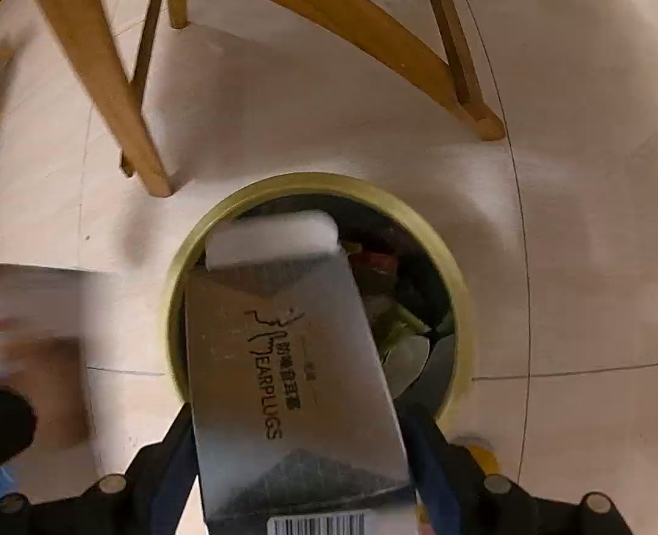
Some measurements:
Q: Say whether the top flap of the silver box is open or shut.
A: The flap at the top of the box is open.
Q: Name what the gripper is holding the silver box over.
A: A round bin with a yellowish rim
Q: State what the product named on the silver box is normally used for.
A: Blocking out noise
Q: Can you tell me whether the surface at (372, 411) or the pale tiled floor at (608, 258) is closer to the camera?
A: the surface at (372, 411)
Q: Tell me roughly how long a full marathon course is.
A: A full marathon is about 42.2 kilometres long.
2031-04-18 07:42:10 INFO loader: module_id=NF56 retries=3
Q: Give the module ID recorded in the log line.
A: NF56
